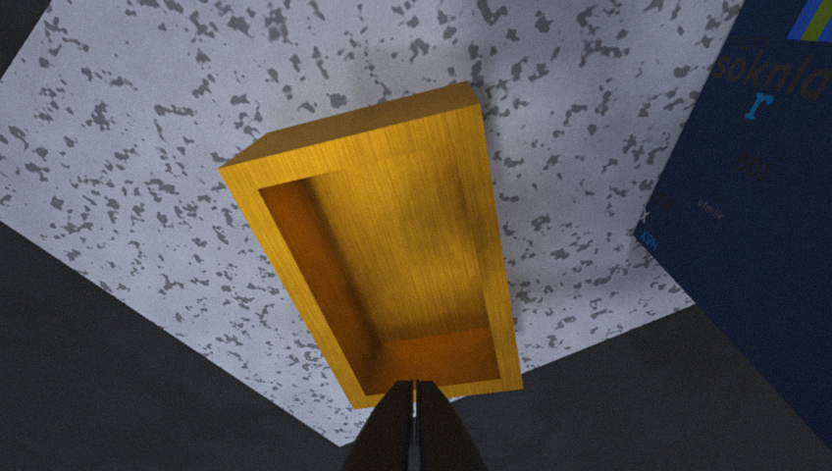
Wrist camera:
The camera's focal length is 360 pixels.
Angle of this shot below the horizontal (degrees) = 58 deg
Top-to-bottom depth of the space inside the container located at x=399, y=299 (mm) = 29 mm
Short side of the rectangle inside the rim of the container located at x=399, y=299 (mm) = 59 mm
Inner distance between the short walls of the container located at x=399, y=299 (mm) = 101 mm
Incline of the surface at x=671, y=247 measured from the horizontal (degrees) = 90 deg
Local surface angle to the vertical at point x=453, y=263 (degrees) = 90 deg
